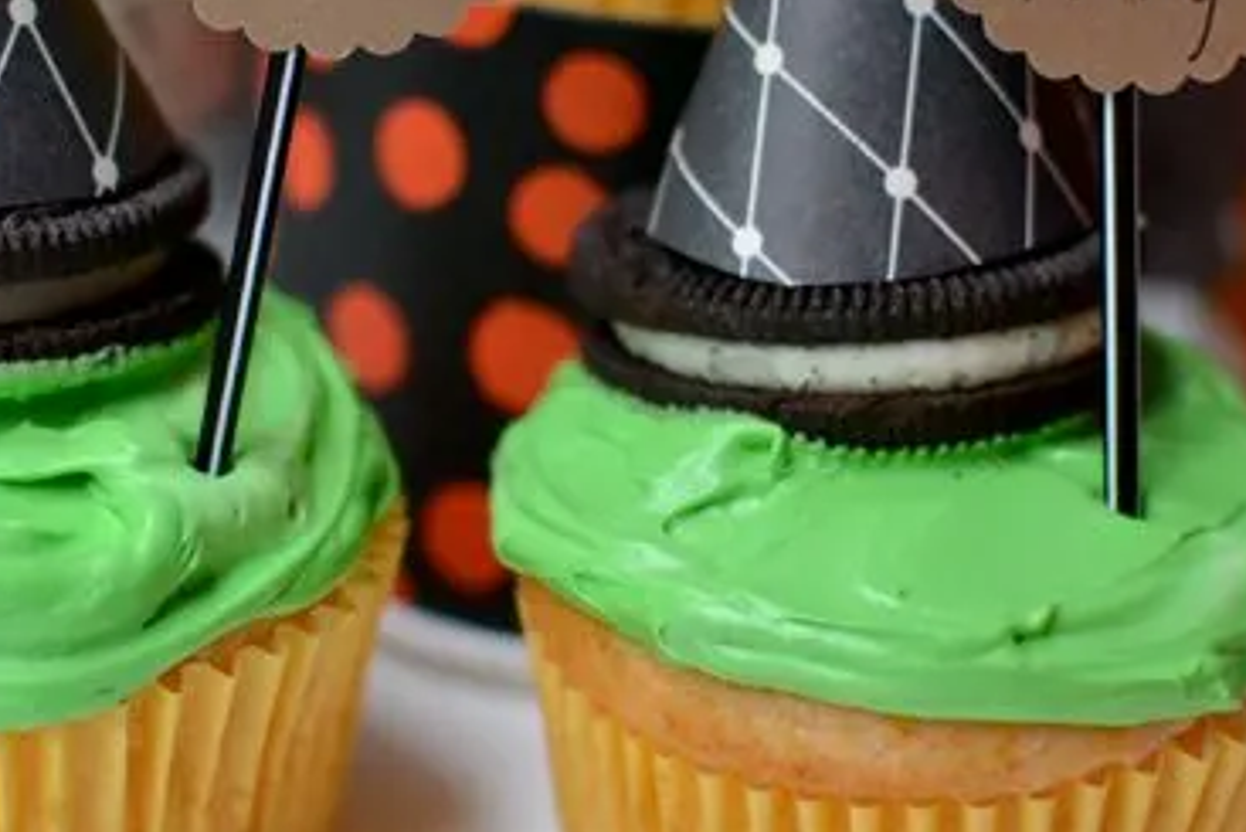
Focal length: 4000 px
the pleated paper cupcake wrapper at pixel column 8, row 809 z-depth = 31 centimetres.
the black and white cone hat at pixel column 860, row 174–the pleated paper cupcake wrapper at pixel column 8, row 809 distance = 8 centimetres.
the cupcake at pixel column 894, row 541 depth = 31 centimetres.
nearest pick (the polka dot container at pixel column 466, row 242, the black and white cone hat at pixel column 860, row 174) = The black and white cone hat.
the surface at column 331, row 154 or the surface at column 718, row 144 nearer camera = The surface at column 718, row 144.
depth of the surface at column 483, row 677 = 38 centimetres.
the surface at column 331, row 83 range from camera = 39 centimetres.
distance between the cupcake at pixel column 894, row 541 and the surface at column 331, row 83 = 10 centimetres.
